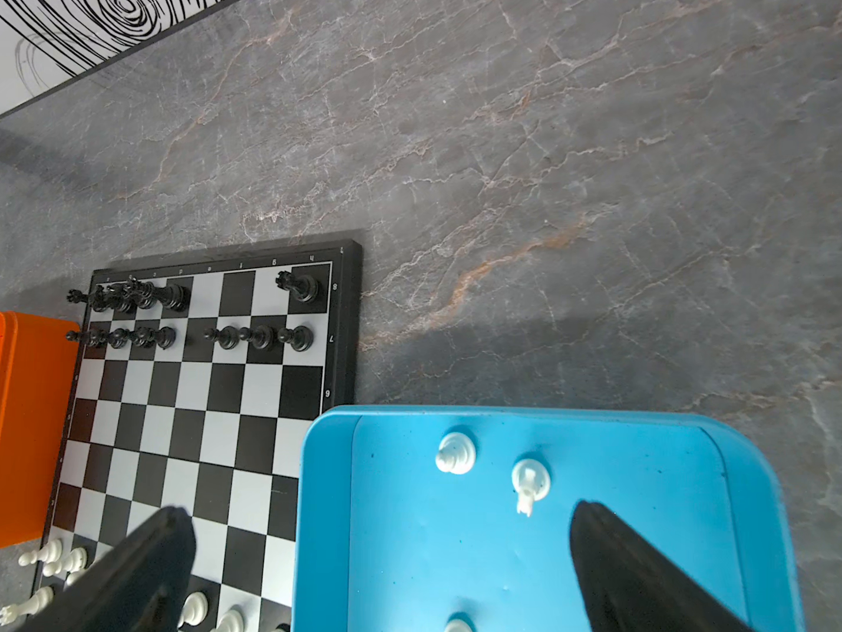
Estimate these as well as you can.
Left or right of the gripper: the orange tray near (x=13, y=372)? left
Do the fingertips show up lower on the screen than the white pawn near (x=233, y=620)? No
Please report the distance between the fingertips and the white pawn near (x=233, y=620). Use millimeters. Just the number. 206
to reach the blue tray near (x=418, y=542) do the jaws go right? Yes
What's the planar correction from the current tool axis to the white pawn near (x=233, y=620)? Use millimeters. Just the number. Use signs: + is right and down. [-84, 175]
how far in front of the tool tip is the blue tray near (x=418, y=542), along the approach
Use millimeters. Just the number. 75
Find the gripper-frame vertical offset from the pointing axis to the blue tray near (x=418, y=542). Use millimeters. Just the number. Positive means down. 120
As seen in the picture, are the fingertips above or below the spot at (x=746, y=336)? Below
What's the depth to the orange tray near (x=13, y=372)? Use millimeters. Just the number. 335
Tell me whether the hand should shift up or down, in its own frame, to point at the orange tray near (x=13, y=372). down
